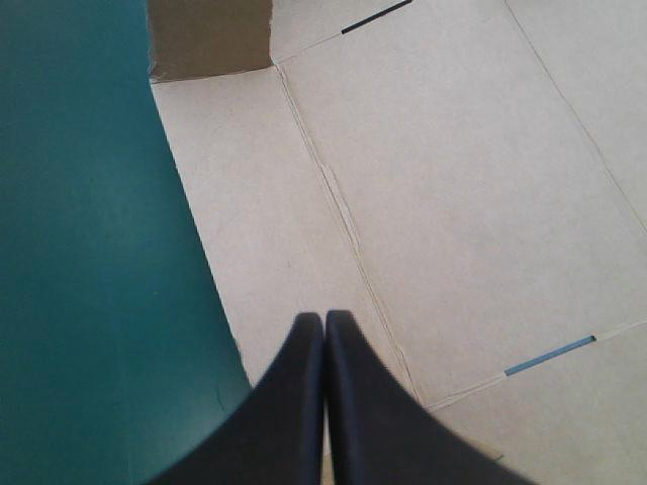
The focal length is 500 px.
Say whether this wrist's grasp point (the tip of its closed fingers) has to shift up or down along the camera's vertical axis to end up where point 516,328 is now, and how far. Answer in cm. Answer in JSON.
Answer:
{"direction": "down", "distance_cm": 4.1}

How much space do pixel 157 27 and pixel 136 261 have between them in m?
0.173

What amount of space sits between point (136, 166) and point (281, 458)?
382 mm

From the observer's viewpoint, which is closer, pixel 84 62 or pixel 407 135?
pixel 407 135

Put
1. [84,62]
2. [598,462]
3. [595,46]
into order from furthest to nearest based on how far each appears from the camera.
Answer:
1. [84,62]
2. [595,46]
3. [598,462]

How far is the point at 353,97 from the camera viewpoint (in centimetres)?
38.9

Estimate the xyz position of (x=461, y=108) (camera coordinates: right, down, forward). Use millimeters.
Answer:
(105, -81, 371)

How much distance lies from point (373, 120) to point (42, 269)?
0.287m

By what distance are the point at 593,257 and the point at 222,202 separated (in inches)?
10.36

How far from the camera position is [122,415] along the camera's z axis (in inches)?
14.28

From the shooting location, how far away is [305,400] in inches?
3.12

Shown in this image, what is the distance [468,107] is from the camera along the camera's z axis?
370mm

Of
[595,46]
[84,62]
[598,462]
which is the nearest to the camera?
[598,462]

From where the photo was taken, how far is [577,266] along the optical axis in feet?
1.083

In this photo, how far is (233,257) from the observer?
375 millimetres

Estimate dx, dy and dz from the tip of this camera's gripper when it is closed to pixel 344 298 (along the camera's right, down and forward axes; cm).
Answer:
(1.6, 2.6, 23.2)

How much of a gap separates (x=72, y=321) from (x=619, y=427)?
0.383 meters

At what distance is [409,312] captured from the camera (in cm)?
34.3

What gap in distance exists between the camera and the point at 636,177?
0.337 m

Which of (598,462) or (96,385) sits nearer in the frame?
(598,462)

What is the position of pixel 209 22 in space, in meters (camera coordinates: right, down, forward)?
(-0.077, -0.136, 0.352)

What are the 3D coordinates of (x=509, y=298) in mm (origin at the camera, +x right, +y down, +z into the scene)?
(126, 54, 334)

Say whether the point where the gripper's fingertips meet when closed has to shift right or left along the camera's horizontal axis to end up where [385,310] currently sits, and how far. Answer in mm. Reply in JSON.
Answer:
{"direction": "right", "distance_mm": 44}

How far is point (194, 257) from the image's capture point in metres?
0.381

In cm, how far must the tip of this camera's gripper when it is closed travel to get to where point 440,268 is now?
24.0

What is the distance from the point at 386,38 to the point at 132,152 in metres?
0.225

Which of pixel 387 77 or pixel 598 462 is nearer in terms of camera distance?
pixel 598 462
